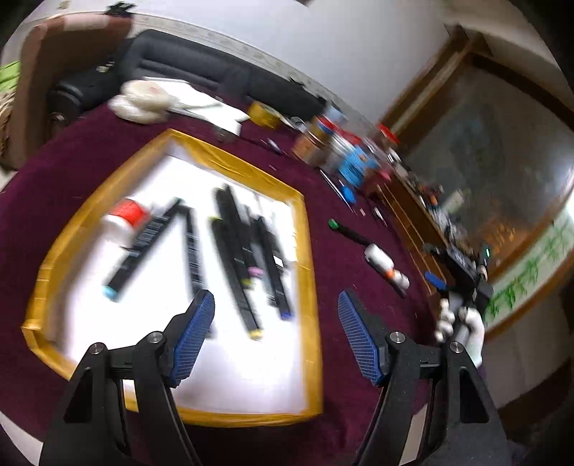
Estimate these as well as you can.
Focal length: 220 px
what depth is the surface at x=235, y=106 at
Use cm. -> 62.0 centimetres
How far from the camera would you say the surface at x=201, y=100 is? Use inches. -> 19.4 inches
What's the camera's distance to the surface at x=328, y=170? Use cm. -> 62.4 centimetres
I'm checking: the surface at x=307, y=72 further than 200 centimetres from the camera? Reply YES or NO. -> NO
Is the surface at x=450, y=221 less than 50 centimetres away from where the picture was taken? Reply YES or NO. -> NO
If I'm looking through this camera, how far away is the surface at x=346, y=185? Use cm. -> 64.4 centimetres
